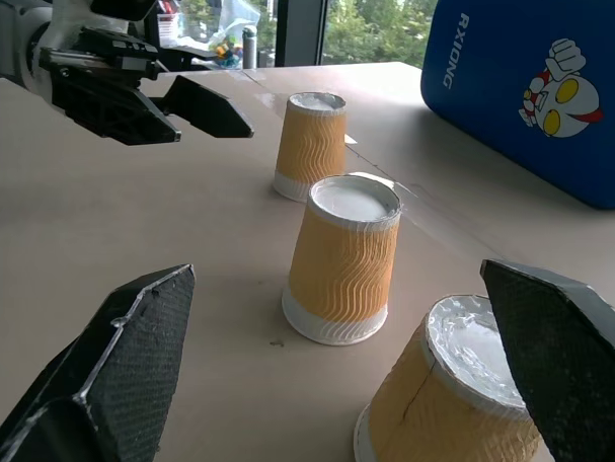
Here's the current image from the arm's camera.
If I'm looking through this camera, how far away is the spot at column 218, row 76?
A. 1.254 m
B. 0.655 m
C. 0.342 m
B. 0.655 m

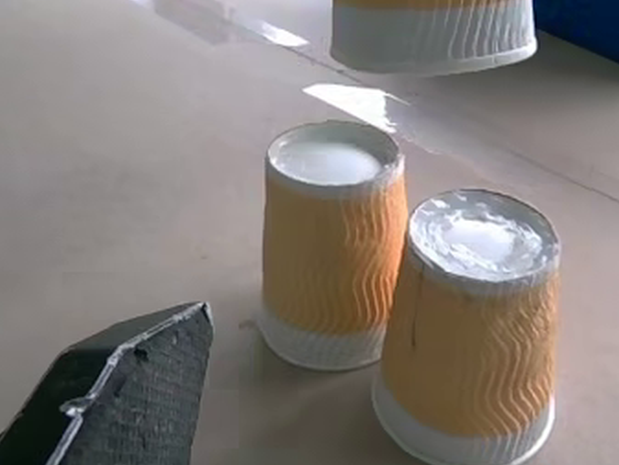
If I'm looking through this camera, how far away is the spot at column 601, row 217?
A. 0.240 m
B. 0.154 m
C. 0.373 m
C. 0.373 m

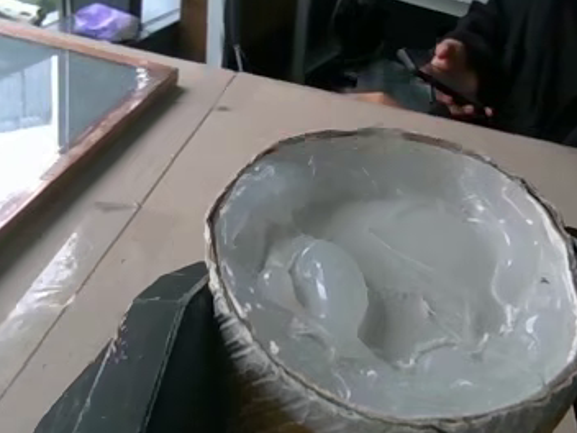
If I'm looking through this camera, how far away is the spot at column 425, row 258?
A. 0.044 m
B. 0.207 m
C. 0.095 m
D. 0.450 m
C. 0.095 m

